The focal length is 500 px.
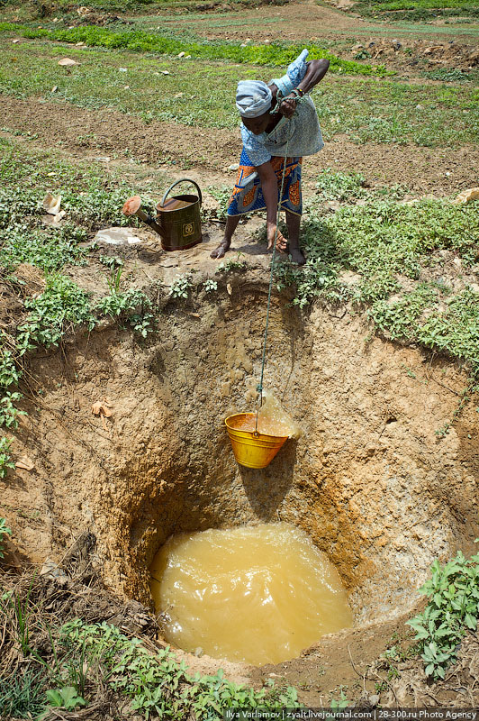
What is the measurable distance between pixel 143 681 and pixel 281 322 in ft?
9.41

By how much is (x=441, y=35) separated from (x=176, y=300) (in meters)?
11.5

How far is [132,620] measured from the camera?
2.87 metres

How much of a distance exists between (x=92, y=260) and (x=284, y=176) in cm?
176

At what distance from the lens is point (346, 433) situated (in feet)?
13.4

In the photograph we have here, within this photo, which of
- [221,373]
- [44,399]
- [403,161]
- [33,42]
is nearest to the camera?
[44,399]

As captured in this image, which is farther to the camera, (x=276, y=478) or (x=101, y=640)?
(x=276, y=478)

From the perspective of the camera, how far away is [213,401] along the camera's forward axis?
174 inches

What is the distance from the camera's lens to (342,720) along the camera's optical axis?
2332 mm

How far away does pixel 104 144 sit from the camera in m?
6.53

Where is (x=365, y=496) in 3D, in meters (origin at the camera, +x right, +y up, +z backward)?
(1.00, -1.08, -3.95)

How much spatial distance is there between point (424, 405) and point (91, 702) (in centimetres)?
275

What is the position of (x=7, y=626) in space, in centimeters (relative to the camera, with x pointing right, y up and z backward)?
(-119, -137, -256)

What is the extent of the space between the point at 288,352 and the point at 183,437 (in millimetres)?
1186

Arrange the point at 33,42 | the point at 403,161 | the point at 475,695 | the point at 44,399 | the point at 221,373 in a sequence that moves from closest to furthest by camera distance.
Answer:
1. the point at 475,695
2. the point at 44,399
3. the point at 221,373
4. the point at 403,161
5. the point at 33,42

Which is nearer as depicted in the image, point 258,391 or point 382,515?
point 382,515

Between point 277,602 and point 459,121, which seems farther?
point 459,121

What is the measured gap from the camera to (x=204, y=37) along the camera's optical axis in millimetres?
13070

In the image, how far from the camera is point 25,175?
545cm

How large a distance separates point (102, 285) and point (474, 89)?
303 inches

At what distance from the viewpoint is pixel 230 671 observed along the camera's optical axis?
9.49ft

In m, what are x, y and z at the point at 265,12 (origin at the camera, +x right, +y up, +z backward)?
(0.79, 10.74, -15.35)

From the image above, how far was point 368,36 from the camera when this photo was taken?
12.0 meters
